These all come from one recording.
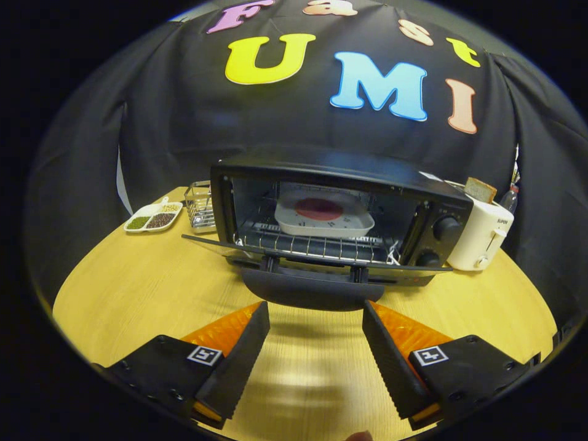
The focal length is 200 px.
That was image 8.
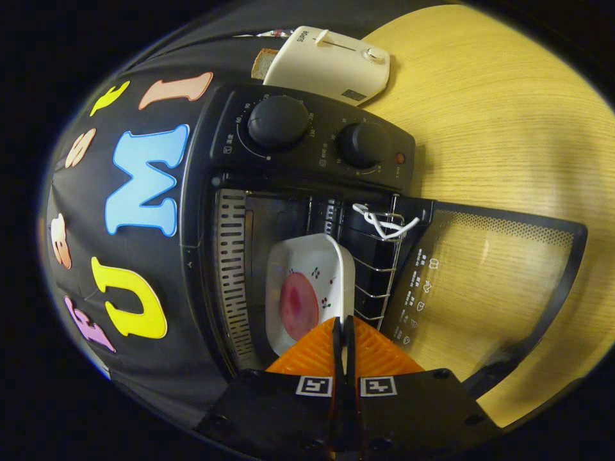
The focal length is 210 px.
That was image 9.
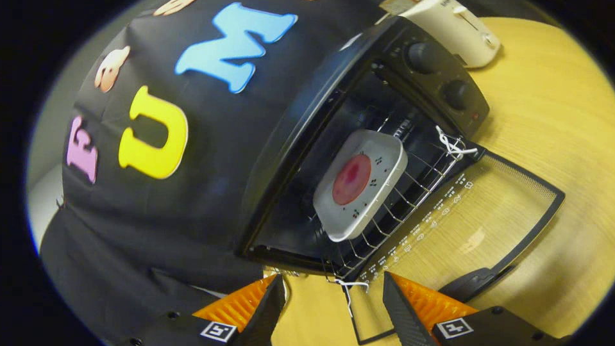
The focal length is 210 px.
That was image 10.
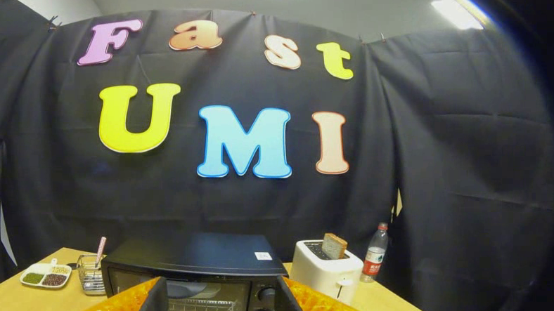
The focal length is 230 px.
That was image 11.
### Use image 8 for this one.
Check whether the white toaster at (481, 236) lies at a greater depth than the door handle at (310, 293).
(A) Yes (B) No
(A) Yes

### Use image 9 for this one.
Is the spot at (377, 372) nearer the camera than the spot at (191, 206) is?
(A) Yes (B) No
(A) Yes

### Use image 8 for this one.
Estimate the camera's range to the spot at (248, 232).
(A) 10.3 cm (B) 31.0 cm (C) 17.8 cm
(B) 31.0 cm

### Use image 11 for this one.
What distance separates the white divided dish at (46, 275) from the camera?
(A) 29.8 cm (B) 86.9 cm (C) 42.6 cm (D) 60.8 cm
(A) 29.8 cm

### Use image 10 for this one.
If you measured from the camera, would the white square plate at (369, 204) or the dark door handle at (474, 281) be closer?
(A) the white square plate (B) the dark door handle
(B) the dark door handle

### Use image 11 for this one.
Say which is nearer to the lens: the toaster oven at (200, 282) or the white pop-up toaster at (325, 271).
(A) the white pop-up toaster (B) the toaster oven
(B) the toaster oven

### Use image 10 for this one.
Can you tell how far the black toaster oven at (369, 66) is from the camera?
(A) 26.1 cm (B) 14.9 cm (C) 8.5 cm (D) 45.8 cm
(B) 14.9 cm

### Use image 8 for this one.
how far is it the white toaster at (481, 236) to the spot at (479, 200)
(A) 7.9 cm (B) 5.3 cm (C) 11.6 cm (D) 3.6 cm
(C) 11.6 cm

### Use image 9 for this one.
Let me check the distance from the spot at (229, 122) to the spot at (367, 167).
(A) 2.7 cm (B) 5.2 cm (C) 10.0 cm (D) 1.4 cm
(C) 10.0 cm

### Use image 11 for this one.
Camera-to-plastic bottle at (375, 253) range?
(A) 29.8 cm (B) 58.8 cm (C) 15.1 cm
(B) 58.8 cm

